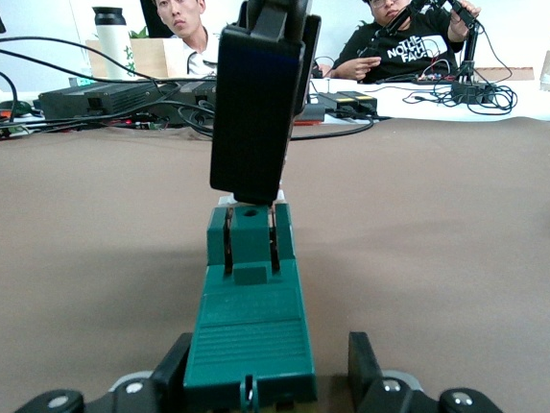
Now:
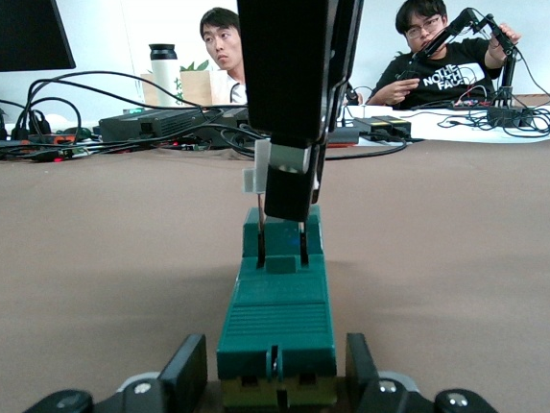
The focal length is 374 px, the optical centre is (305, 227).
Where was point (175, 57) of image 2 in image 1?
[123, 22]
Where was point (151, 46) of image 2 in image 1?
[95, 9]
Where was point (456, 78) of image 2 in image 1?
[419, 50]
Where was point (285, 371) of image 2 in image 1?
[261, 401]
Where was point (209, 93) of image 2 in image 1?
[164, 64]
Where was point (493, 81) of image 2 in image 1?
[456, 54]
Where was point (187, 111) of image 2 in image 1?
[140, 85]
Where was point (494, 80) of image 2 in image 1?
[457, 53]
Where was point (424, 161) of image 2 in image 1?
[392, 142]
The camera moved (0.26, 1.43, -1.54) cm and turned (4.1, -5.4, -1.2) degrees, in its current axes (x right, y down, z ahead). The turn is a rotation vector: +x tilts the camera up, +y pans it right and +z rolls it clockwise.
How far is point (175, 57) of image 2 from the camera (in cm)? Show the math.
Match in image 1: (123, 22)
Lens distortion: small
Corrected for the turn = (123, 22) rotated by (-4.1, 5.4, 1.2) degrees = (174, 59)
Shift in y = 59 - 57 = 2 px, too small to triangulate
Depth by eye ~ 96.7 cm
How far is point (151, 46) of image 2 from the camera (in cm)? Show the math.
Match in image 1: (95, 9)
Lens distortion: small
Corrected for the turn = (95, 9) rotated by (-4.1, 5.4, 1.2) degrees = (150, 49)
Shift in y = 49 - 46 = 3 px, too small to triangulate
Depth by eye ~ 94.5 cm
